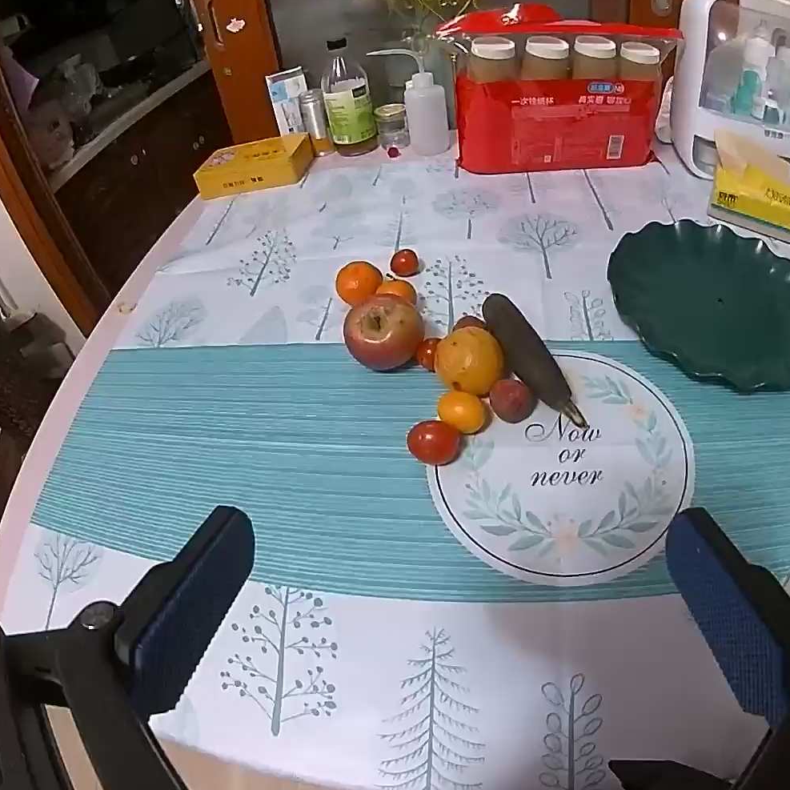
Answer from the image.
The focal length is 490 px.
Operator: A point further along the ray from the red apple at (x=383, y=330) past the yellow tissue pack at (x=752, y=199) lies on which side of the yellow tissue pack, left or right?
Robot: right
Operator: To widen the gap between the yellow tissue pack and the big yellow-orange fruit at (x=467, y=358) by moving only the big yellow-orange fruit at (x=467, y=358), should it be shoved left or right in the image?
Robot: left
